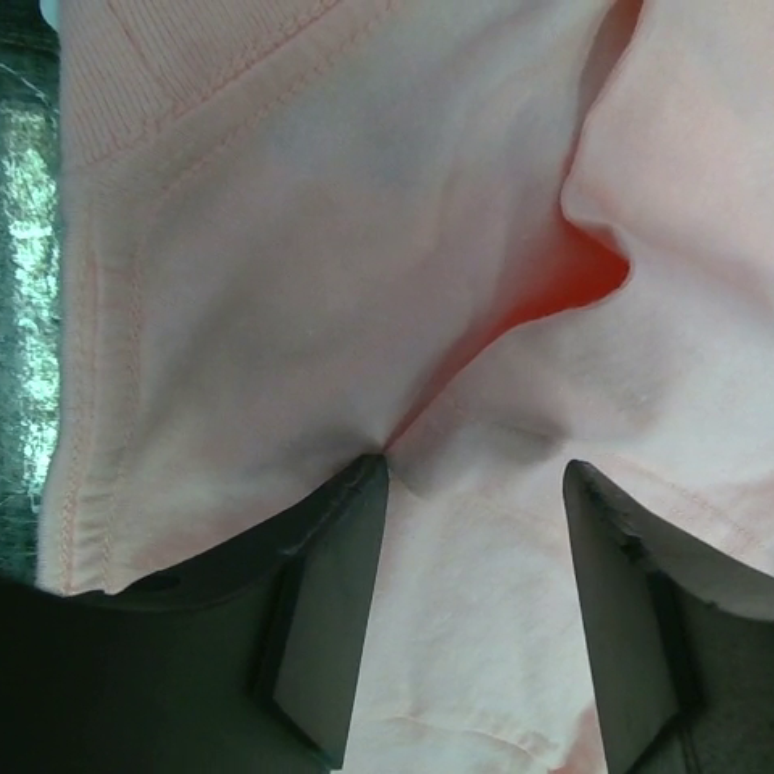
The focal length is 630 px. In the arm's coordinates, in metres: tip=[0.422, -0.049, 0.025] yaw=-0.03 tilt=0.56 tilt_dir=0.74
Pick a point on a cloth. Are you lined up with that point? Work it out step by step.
Cloth: pixel (669, 242)
Where the gripper would land: (454, 448)
Offset right in the image ≈ 0.058 m
Offset up in the image ≈ 0.048 m
Image right, in the arm's axes = (cos(yaw), sin(yaw)) = (cos(-0.03), sin(-0.03)) = (1.000, -0.030)
Image up, in the arm's axes = (-sin(yaw), cos(yaw)) = (0.030, 1.000)
Move = offset right × image right + offset up × image up = 0.058 × (1.000, -0.030) + 0.048 × (0.030, 1.000) = (0.059, 0.046) m
Goal = tip + move = (0.422, -0.049) + (0.059, 0.046) = (0.481, -0.003) m
Distance to move = √(0.059² + 0.046²) = 0.075 m
Lined up (within 0.02 m)? 0.075 ≥ 0.02, so no
